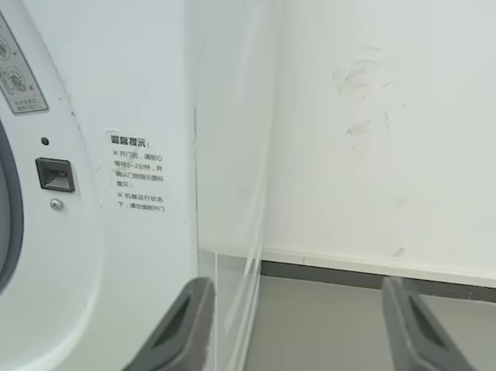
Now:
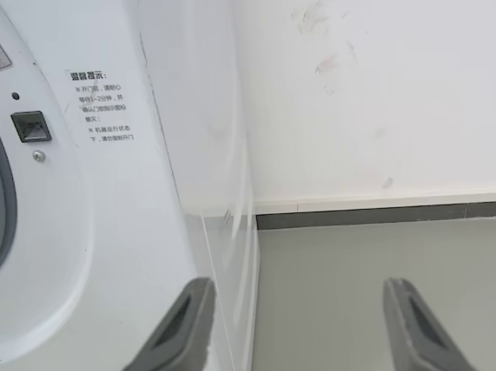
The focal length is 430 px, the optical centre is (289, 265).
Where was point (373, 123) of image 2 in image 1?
[394, 192]
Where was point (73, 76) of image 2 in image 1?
[113, 139]
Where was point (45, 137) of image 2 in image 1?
[68, 187]
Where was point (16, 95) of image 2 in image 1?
[45, 141]
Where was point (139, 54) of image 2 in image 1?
[189, 128]
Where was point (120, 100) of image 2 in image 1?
[158, 171]
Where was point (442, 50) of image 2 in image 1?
[475, 135]
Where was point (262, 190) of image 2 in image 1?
[273, 237]
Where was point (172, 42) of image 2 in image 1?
[222, 109]
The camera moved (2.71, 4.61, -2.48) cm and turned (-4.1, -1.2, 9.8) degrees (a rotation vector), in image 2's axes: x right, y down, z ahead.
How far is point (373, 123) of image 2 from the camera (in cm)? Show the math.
In image 1: (394, 192)
Lens distortion: small
Corrected for the turn = (394, 192) rotated by (4.1, 1.2, -9.8) degrees = (388, 142)
Shift in y = 142 - 123 = 19 px
Pixels from centre = 142 - 265 = -123 px
Depth = (focal length * move down - pixels from centre * move ahead) / shift = (430 * 4.61 - (-123) * (-2.48)) / 19 = (1982.3 - 305.04) / 19 = 1677.26 / 19 = 88.3 cm
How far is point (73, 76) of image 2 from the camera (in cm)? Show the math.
In image 1: (113, 139)
Lens distortion: small
Corrected for the turn = (113, 139) rotated by (4.1, 1.2, -9.8) degrees = (98, 138)
Shift in y = 138 - 76 = 62 px
Pixels from centre = 138 - 265 = -127 px
Depth = (focal length * move down - pixels from centre * move ahead) / shift = (430 * 4.61 - (-127) * (-2.48)) / 62 = (1982.3 - 314.96) / 62 = 1667.34 / 62 = 26.9 cm
